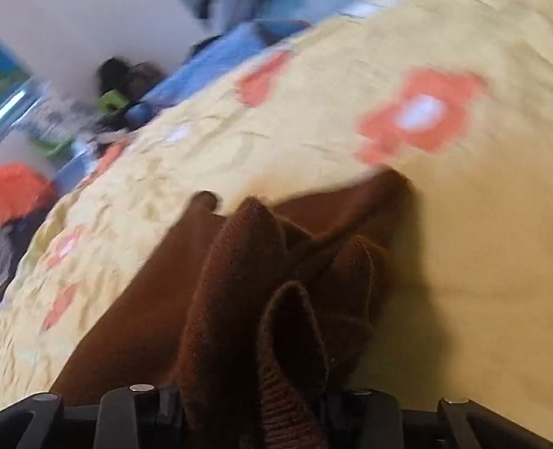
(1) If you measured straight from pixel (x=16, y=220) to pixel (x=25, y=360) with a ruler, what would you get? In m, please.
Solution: About 0.901 meters apart.
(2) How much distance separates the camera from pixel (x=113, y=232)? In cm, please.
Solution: Its depth is about 53.8 centimeters.
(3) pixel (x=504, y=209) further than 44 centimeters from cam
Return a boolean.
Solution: false
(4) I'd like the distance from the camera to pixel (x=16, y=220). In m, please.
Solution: The camera is 1.192 meters from pixel (x=16, y=220).
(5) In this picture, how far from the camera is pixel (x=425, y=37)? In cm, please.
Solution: 35.1 centimeters from the camera.
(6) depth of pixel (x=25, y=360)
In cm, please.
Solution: Estimated at 45.7 centimeters.
